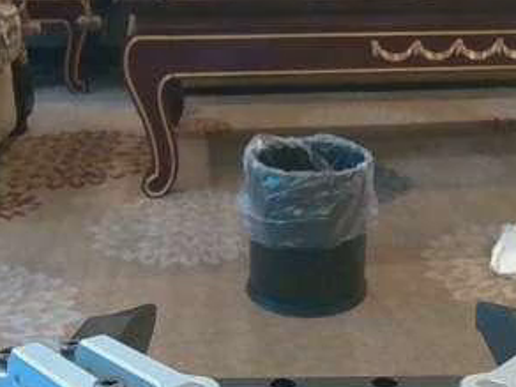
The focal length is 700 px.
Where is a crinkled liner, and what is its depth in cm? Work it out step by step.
Location: (308, 197)
Edge pixels: (241, 191), (373, 191)
Size in pixels = 373 - 241 = 132 px
Actual size ≈ 23.0 cm
Depth = focal length · actual size / size in pixels = 700 · 23.0 / 132 = 122.0 cm
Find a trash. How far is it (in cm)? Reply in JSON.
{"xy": [513, 246], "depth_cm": 144.3}
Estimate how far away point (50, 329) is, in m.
1.182
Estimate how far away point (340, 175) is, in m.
1.158
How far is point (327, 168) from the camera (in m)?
1.340
